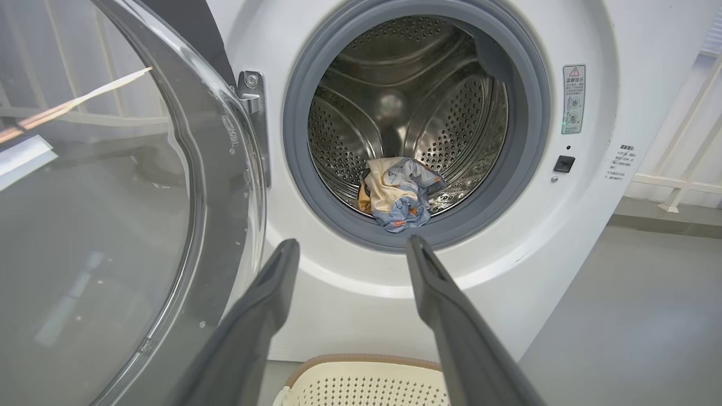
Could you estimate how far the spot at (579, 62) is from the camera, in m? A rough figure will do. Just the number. 0.28
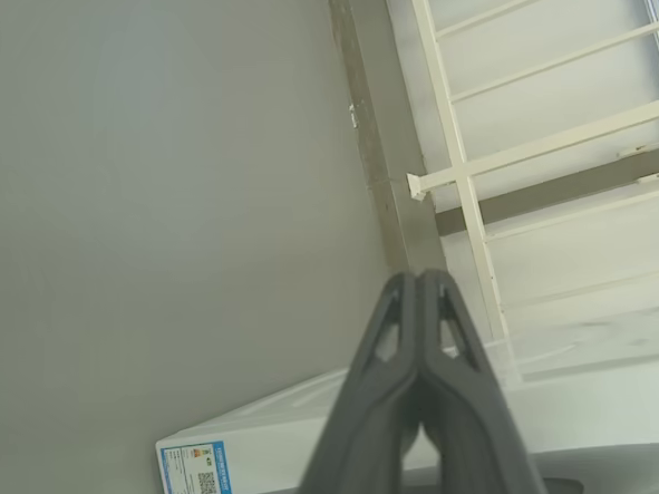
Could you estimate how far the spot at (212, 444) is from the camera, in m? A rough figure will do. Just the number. 0.69
